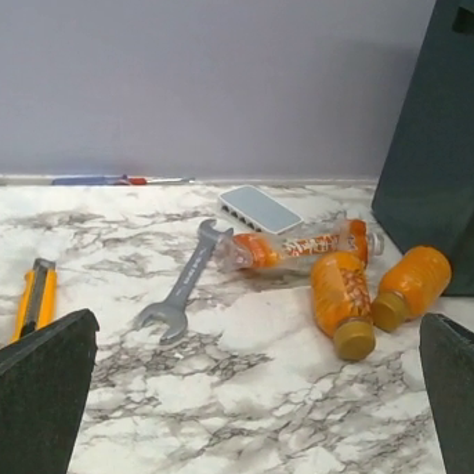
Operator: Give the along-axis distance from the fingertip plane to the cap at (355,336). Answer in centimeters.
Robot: I'd say 20.1 cm.
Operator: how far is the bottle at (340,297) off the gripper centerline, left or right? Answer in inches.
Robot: 2.6 in right to line up with the bottle at (340,297).
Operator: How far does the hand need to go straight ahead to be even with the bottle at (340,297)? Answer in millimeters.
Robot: Roughly 243 mm ahead of the tips.
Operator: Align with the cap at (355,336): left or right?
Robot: For the cap at (355,336), it's right.
